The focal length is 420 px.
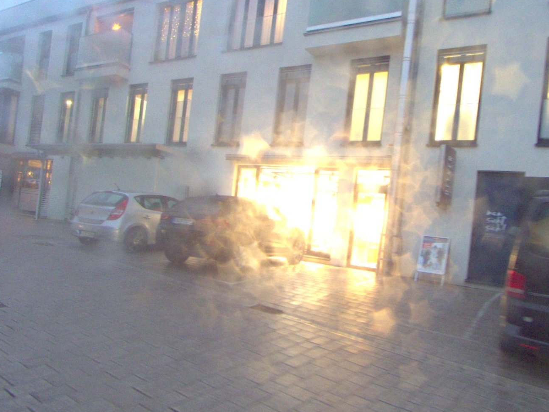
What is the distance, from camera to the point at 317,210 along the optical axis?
12.6m

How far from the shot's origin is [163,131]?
54.0 feet

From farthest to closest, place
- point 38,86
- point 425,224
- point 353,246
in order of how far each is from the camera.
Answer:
point 38,86
point 353,246
point 425,224

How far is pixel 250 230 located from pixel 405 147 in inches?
198

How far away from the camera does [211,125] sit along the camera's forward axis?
15.1 m

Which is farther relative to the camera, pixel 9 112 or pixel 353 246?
pixel 9 112

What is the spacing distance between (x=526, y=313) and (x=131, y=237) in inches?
330

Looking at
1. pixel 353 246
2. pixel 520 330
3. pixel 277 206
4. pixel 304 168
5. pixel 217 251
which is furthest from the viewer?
pixel 277 206

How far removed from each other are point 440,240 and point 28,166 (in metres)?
20.8

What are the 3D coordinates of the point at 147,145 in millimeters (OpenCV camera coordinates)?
(-4916, -2243, 16822)

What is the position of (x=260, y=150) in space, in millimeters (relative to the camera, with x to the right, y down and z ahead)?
(-433, -1726, 13770)

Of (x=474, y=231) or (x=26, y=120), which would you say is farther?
(x=26, y=120)

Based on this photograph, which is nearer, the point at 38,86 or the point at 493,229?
the point at 493,229

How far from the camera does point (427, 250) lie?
990 centimetres

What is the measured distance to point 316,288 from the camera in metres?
7.71

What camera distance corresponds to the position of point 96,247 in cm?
1045

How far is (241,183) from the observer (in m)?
14.6

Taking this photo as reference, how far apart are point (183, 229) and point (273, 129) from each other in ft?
20.3

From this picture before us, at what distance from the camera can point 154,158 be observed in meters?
16.6

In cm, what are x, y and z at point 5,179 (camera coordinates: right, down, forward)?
(-1409, -130, 2307)

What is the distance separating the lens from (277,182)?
13562mm

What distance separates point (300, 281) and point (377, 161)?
4.58 m

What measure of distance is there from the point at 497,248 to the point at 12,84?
23.6 m
